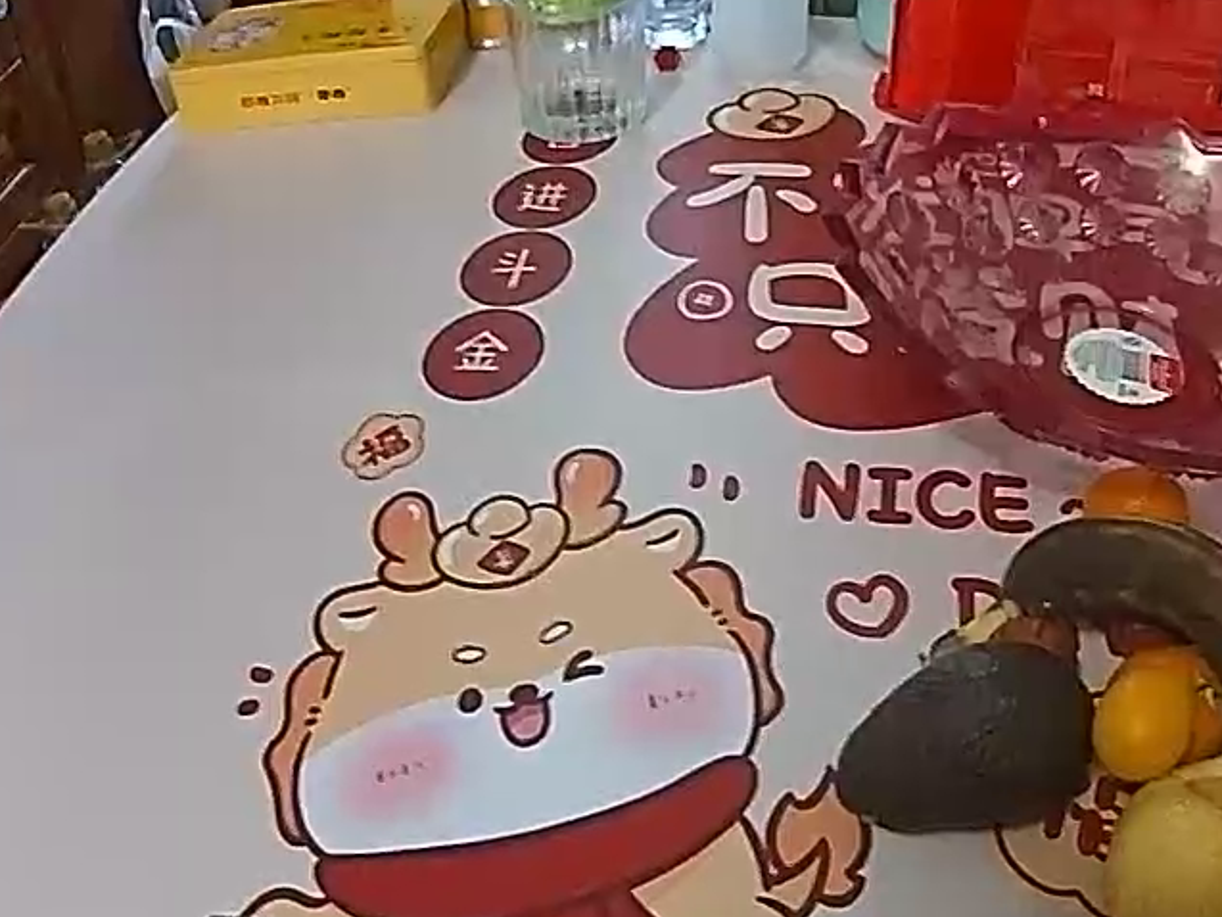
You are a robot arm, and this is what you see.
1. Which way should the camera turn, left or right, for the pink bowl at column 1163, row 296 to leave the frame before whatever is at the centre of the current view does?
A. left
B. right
A
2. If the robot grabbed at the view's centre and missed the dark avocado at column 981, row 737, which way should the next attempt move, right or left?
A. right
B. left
A
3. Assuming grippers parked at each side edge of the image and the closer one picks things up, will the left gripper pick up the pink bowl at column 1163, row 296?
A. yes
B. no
B
